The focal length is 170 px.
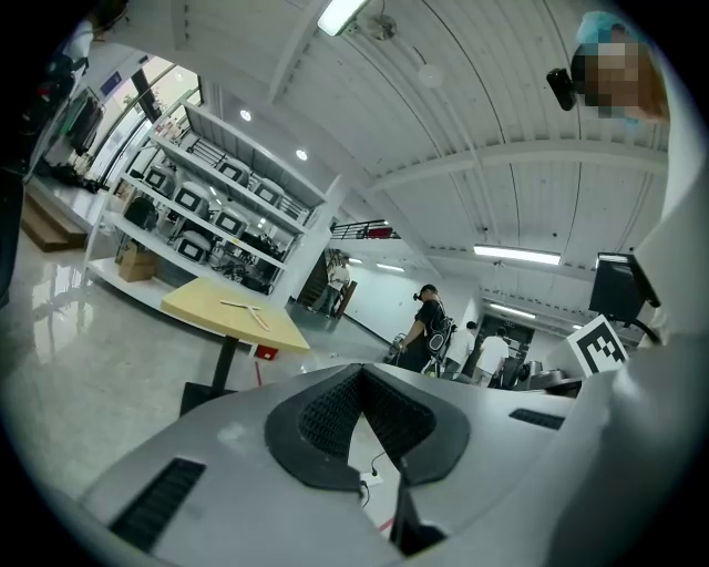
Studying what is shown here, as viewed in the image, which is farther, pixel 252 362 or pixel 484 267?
pixel 484 267

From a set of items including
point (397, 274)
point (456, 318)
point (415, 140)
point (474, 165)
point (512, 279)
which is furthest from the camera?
point (397, 274)

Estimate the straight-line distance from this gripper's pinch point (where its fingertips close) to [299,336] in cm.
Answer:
76.4

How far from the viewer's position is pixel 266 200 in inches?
55.16

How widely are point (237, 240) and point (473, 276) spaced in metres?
4.691

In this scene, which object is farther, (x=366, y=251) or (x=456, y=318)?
(x=366, y=251)

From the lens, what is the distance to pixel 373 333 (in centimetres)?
499.6

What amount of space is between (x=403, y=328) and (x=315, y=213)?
3696mm

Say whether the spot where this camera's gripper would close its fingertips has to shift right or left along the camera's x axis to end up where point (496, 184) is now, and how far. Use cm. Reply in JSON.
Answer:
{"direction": "right", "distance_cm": 159.7}

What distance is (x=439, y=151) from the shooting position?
1459mm

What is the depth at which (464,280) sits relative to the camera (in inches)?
154.53

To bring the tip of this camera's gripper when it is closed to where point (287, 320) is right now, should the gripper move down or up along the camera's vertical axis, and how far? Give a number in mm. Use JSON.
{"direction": "down", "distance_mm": 173}

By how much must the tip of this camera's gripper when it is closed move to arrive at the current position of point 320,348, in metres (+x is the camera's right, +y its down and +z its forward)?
(-0.600, 1.015, 2.448)

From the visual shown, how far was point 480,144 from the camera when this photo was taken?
112.4cm

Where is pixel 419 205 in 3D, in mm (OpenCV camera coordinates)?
(1021, -1271, 2535)

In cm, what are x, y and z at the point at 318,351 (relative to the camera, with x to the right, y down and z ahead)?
(-59.8, 106.8, 242.3)

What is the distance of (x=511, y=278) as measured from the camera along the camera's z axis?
2.853 metres

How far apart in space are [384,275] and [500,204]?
409.7 cm

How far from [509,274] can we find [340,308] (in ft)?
13.916

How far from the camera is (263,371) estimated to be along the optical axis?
1.339 m

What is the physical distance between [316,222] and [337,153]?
51.16 inches

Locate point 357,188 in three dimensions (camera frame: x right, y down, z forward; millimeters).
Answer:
(-4, -1494, 2470)

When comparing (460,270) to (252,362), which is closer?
(252,362)

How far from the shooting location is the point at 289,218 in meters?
1.467

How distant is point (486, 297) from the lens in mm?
4032

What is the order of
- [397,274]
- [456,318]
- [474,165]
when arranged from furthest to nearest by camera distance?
[397,274]
[456,318]
[474,165]

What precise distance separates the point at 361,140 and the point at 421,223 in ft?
5.875
